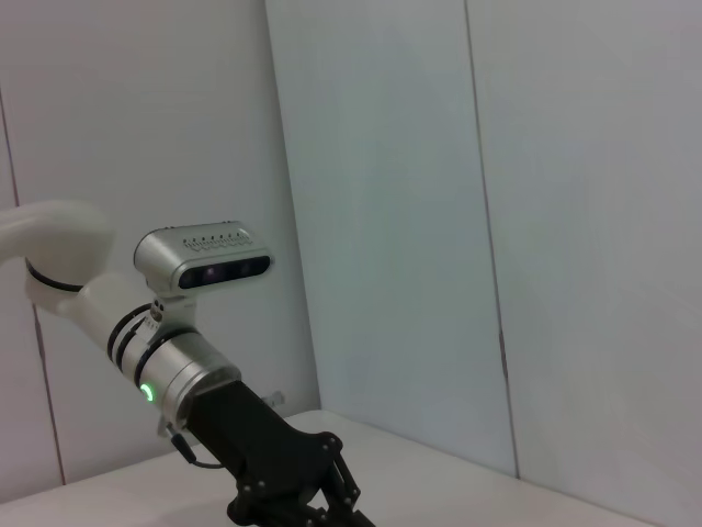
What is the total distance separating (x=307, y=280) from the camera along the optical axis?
97.1 cm

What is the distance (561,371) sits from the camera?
609 millimetres

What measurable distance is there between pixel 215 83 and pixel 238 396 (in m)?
0.57

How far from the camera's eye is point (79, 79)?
32.59 inches

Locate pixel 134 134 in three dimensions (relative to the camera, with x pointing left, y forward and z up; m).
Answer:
(0.290, 0.867, 0.171)

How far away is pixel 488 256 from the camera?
26.01 inches

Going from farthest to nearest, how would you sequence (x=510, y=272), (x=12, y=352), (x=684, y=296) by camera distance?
(x=12, y=352) > (x=510, y=272) > (x=684, y=296)

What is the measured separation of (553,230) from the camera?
1.934ft

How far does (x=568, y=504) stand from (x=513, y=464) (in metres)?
0.07

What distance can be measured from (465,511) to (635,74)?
410mm

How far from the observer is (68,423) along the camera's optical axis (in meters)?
0.83

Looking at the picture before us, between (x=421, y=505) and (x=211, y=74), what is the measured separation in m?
0.63

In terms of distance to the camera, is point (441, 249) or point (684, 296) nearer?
point (684, 296)

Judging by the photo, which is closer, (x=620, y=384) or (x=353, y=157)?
(x=620, y=384)

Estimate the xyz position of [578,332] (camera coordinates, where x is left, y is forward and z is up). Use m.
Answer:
(-0.193, 0.586, -0.058)

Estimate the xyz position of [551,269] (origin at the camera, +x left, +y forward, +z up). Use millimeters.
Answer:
(-173, 599, -3)

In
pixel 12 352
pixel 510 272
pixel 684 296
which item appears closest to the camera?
pixel 684 296

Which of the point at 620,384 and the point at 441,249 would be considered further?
the point at 441,249

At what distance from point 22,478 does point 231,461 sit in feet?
1.57

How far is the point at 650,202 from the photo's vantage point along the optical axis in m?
0.51

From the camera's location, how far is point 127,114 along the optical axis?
2.826ft

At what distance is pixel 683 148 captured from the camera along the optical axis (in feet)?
1.59

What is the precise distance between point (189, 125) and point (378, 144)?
0.29m
